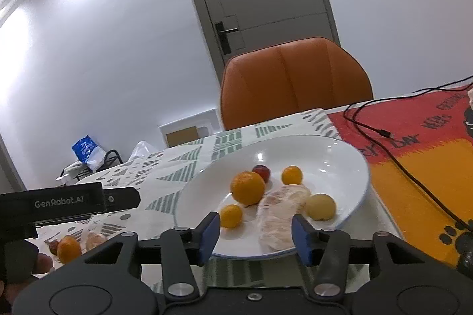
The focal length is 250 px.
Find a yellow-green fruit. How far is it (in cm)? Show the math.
Pixel: (320, 206)
Endpoints: (304, 207), (336, 207)
Size in pixels = 336 - 304 = 32 px
Physical size ~ 2.9 cm
Distance = focal length * physical size / size in pixels = 250 * 2.9 / 32 = 22.7 cm
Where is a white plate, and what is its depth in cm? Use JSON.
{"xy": [333, 167], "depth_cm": 27.0}
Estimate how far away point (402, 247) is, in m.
0.07
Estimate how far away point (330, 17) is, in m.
1.47
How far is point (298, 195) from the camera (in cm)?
24.7
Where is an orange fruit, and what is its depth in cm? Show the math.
Pixel: (293, 175)
Endpoints: (281, 175), (302, 175)
Size in pixels = 302 - 281 = 21 px
Physical size ~ 2.4 cm
Distance = focal length * physical size / size in pixels = 250 * 2.4 / 21 = 28.6 cm
